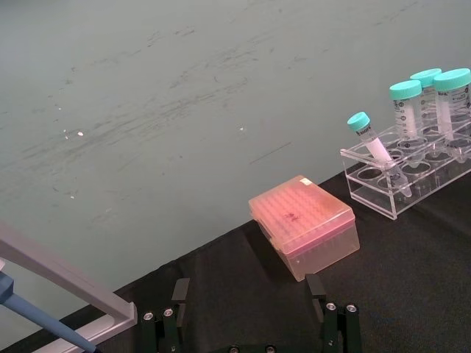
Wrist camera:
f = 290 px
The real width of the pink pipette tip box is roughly 9 cm.
